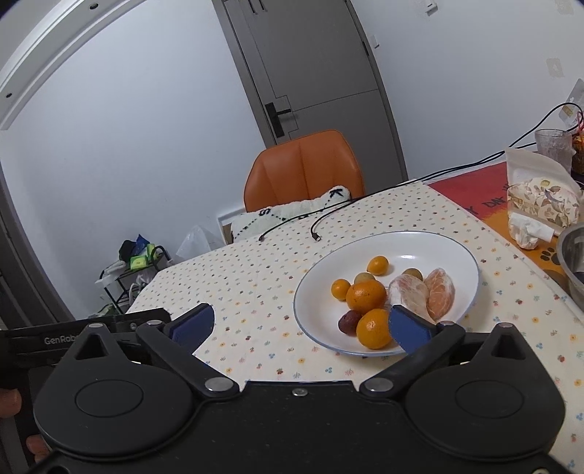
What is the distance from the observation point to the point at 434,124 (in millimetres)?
1173

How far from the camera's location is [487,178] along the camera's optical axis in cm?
49.7

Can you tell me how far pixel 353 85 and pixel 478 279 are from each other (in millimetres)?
1704

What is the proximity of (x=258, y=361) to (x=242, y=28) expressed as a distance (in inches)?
73.81

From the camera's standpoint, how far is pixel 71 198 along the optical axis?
1671 millimetres

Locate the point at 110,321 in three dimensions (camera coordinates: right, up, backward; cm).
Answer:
(-12.3, -5.2, -13.9)

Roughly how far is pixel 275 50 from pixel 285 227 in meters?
1.44

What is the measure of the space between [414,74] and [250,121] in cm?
103.8

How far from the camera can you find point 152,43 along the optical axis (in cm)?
130.8

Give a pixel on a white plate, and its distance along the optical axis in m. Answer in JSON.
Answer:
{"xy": [431, 242], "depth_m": 0.316}

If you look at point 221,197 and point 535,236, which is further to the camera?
point 221,197

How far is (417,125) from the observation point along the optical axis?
1.36 metres

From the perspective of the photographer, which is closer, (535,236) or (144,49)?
(535,236)

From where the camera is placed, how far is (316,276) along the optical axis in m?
0.34

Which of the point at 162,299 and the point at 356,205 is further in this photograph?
the point at 356,205

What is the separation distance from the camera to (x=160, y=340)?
2.90 inches

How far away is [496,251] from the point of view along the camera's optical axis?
0.949 ft

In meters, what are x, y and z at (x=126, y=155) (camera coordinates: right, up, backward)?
(-1.255, 0.621, -1.613)
